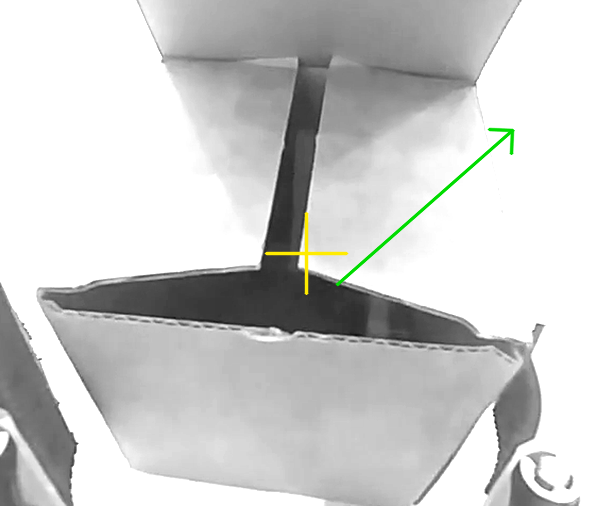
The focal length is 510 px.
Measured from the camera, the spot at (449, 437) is 10.3 cm away.
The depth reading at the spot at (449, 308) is 8.2 cm.
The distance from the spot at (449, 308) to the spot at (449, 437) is 3.6 cm.
